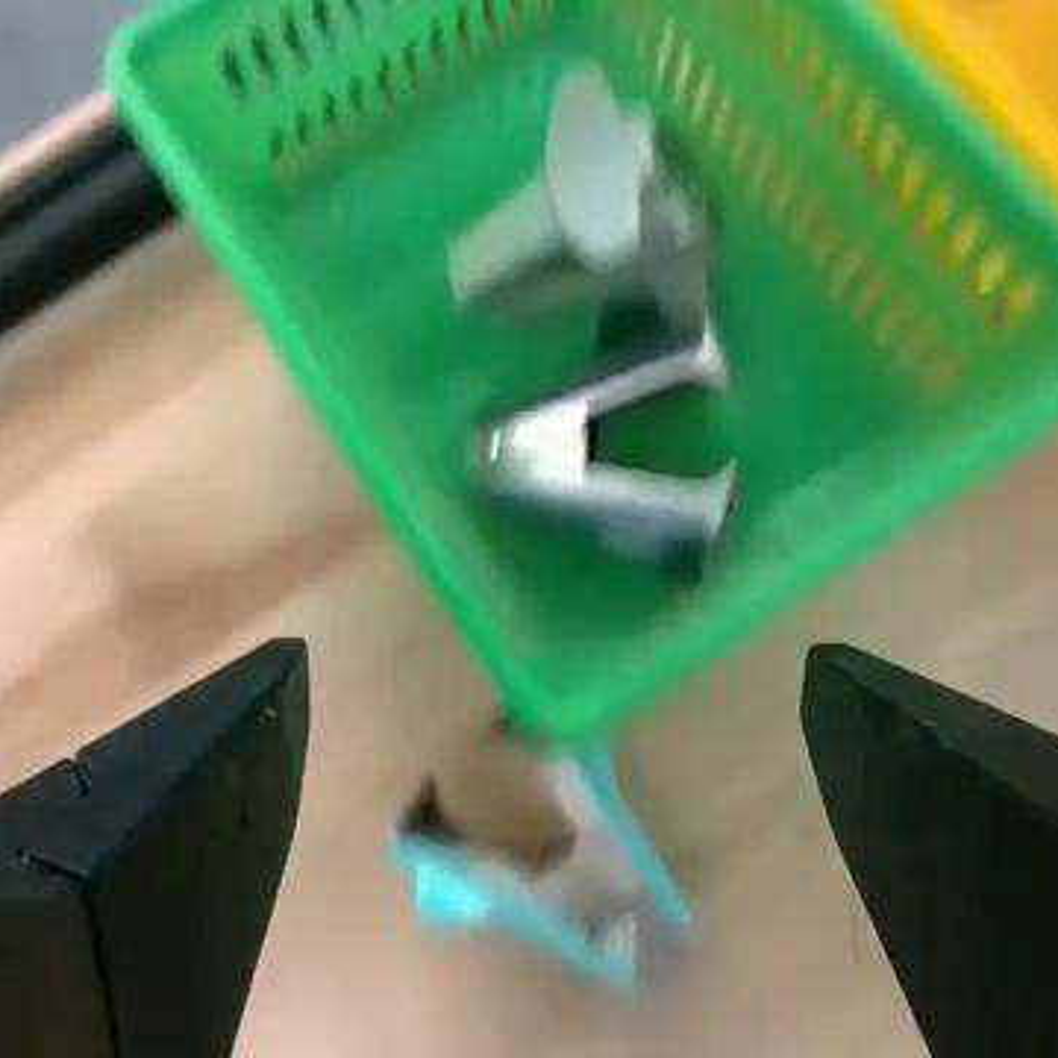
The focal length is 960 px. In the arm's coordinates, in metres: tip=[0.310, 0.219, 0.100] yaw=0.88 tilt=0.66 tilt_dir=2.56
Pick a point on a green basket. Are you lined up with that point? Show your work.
Green basket: at (909, 236)
Going straight down, the gripper lands at: (563, 734)
Offset right in the image ≈ 0.065 m
Offset up in the image ≈ 0.088 m
Image right, in the arm's axes = (cos(yaw), sin(yaw)) = (cos(0.88), sin(0.88)) = (0.637, 0.771)
Image up, in the arm's axes = (-sin(yaw), cos(yaw)) = (-0.771, 0.637)
Move = offset right × image right + offset up × image up = 0.065 × (0.637, 0.771) + 0.088 × (-0.771, 0.637) = (-0.026, 0.106) m
New position = tip + move = (0.310, 0.219) + (-0.026, 0.106) = (0.284, 0.325) m
Length of the move = √((-0.026)² + 0.106²) = 0.109 m
Lined up (within 0.02 m)? 0.109 ≥ 0.02, so no
